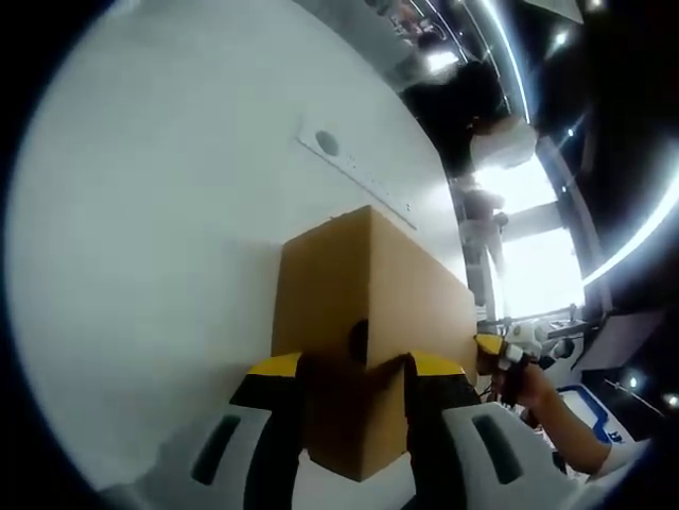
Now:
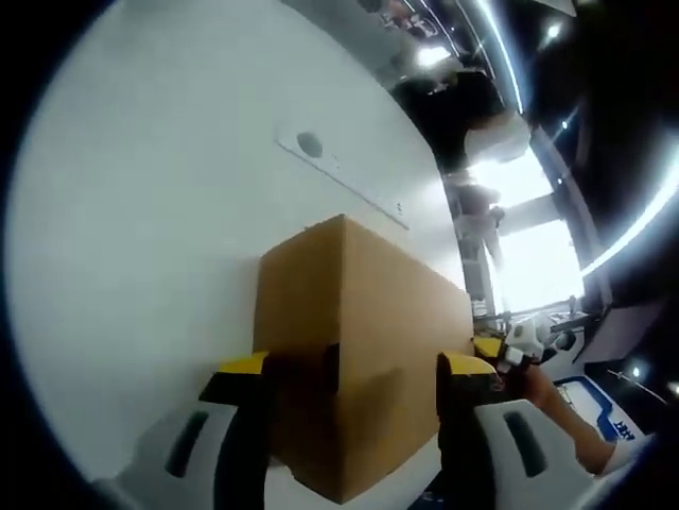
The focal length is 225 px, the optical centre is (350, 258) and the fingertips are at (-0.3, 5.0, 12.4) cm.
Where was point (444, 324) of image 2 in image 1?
[452, 320]
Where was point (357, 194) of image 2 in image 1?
[370, 193]
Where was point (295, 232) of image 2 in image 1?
[320, 222]
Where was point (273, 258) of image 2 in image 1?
[296, 246]
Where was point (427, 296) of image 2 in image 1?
[439, 293]
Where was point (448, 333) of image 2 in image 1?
[455, 328]
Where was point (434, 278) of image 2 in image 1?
[445, 275]
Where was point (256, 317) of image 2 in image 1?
[276, 308]
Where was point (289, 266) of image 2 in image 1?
[316, 254]
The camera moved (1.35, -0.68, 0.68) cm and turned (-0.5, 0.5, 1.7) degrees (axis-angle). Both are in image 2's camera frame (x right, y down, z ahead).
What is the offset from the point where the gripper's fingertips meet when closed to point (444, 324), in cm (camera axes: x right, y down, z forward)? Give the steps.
In image 1: (452, 320)
Lens distortion: small
With the camera's turn undone = (452, 320) rotated by (0.5, -0.5, -1.7) degrees = (451, 315)
Parallax in y = 315 - 324 = -9 px, too small to triangulate
Estimated depth ≈ 18.4 cm
Right of the camera ≈ 8.4 cm
Down from the camera ≈ 5.9 cm
Offset = (right, down, depth) - fingertips = (8.4, 5.9, 18.4) - (-0.3, 5.0, 12.4) = (8.7, 0.9, 6.0) cm
Would closing now pinch that exact spot? no
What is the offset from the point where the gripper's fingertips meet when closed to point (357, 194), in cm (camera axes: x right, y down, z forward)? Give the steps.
In image 1: (370, 193)
Lens distortion: small
With the camera's turn undone = (370, 193) rotated by (0.5, -0.5, -1.7) degrees = (366, 190)
Parallax in x = 366 - 357 = 9 px, too small to triangulate
Estimated depth ≈ 30.5 cm
Right of the camera = (x - centre x) × depth / focal length = (357 - 350) × 30.5 / 225 = 0.9 cm
Down from the camera = (y - centre y) × depth / focal length = (194 - 258) × 30.5 / 225 = -8.7 cm
Offset = (right, down, depth) - fingertips = (0.9, -8.7, 30.5) - (-0.3, 5.0, 12.4) = (1.2, -13.7, 18.1) cm
Would closing now pinch that exact spot? no
